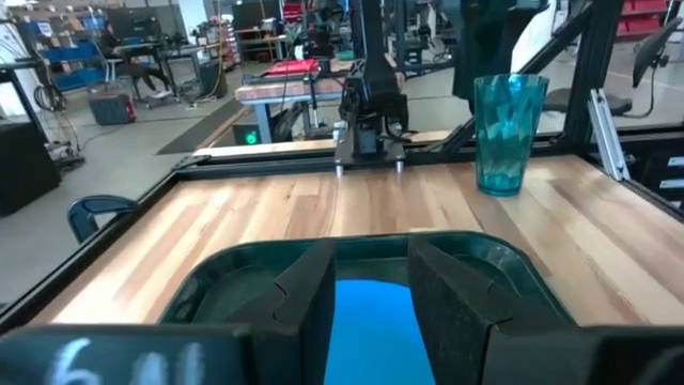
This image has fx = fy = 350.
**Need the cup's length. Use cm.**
Somewhere around 16.8 centimeters.

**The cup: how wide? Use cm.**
Around 7.5 centimeters, I'd say.

